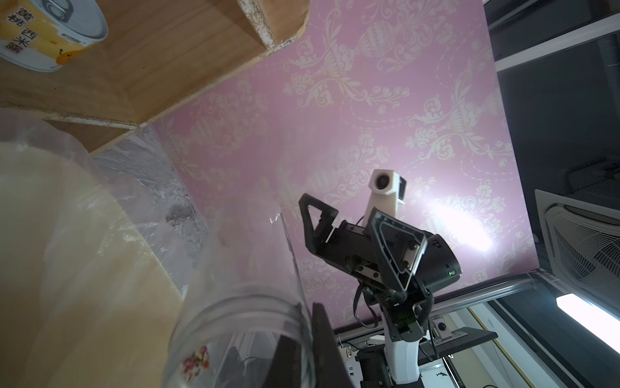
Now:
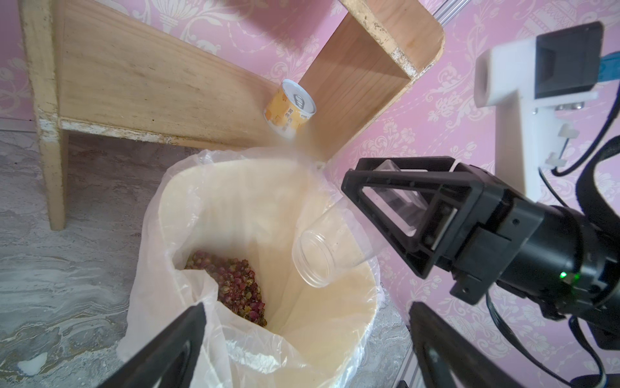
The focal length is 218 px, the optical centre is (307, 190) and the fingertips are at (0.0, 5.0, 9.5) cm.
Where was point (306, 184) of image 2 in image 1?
[62, 188]
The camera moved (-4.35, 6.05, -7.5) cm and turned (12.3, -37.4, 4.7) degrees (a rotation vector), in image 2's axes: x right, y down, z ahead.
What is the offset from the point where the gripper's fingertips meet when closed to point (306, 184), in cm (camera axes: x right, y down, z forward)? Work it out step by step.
Match in image 1: (62, 188)
Lens distortion: small
Corrected for the turn = (62, 188) rotated by (-12.3, 37.4, -4.7) degrees = (265, 239)
Shift in y = 239 - 184 = 55 px
Pixels from centre = 239 - 190 = 49 px
Depth = (focal length * move down - pixels from centre * move ahead) / shift = (218 * 6.05 - 49 * (-7.5)) / 55 = (1318.9 - (-367.5)) / 55 = 1686.4 / 55 = 30.7 cm
Right of the camera = (x - centre x) * depth / focal length = (306 - 307) * 30.7 / 218 = -0.1 cm
Down from the camera = (y - centre y) * depth / focal length = (184 - 190) * 30.7 / 218 = -0.8 cm
Offset = (right, down, depth) - fingertips = (-0.1, -0.8, 30.7) - (0.0, 5.0, 9.5) = (-0.1, -5.8, 21.2) cm
Between the fingers? no
